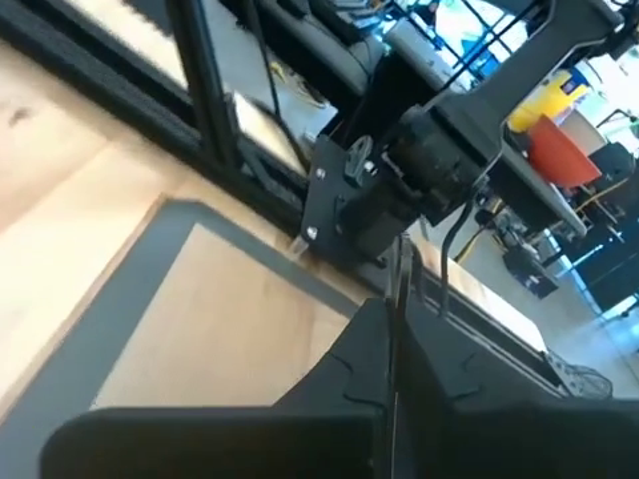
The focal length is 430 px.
Prompt: What's the distance to the point at (x=623, y=269) from the camera position? Give it in cm. Just the number.
Response: 448.9

Prompt: Taking the point at (x=361, y=334) as the reference, how far behind it is the point at (x=409, y=115) in depth? Give it in cm. Just the number.
Response: 25.0

Prompt: What distance separates the point at (x=613, y=242) from the camera? Give it in cm. Just the number.
Response: 461.4

